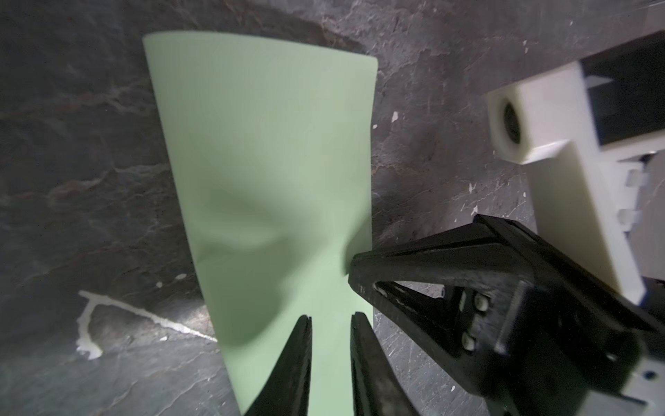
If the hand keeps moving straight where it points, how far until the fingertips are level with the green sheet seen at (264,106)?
0.040 m from the fingertips.
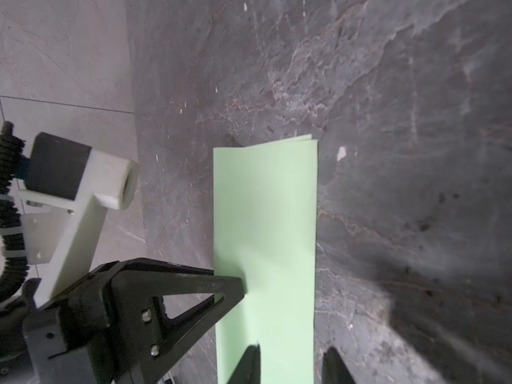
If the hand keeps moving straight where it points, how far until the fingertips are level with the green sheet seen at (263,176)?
0.088 m from the fingertips.
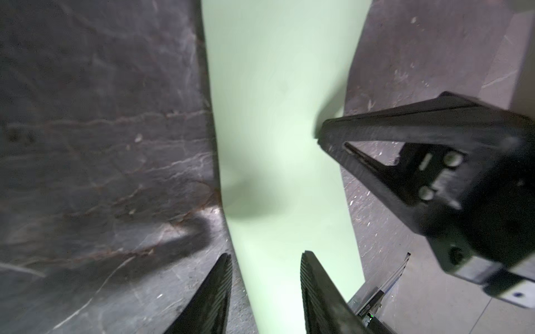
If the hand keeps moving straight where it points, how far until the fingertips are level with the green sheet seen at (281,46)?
0.037 m from the fingertips.
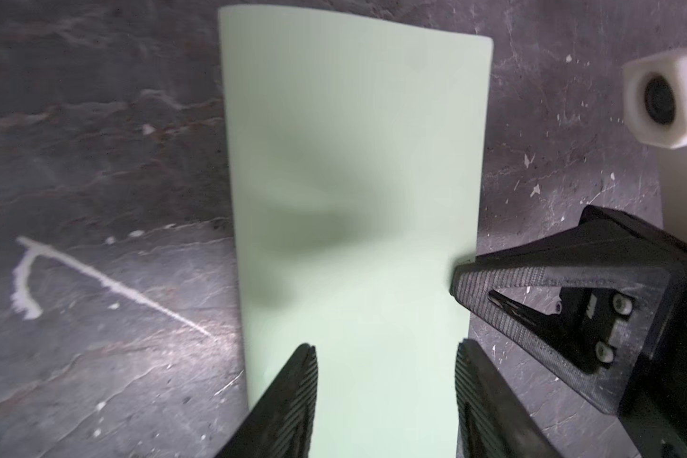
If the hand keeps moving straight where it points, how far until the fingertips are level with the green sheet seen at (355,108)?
0.051 m from the fingertips.
